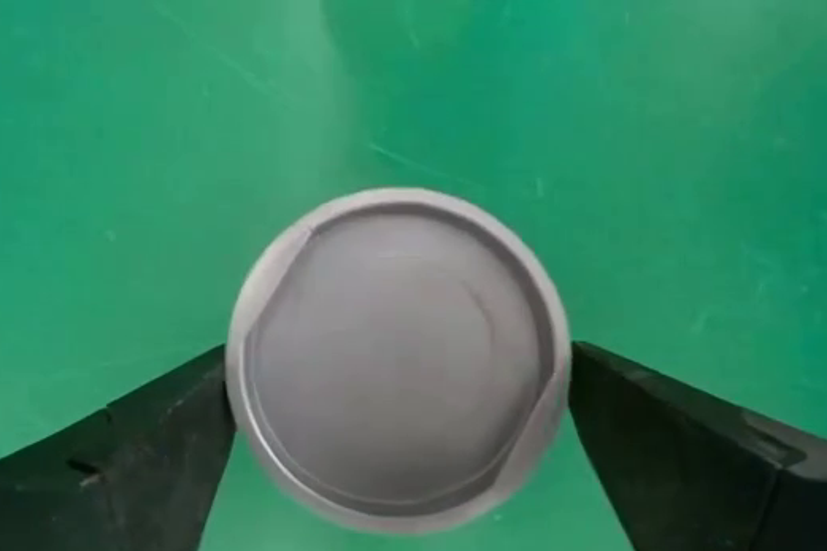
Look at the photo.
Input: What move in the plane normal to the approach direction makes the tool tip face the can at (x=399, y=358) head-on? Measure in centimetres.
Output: 0.4 centimetres to the left / 0.7 centimetres up
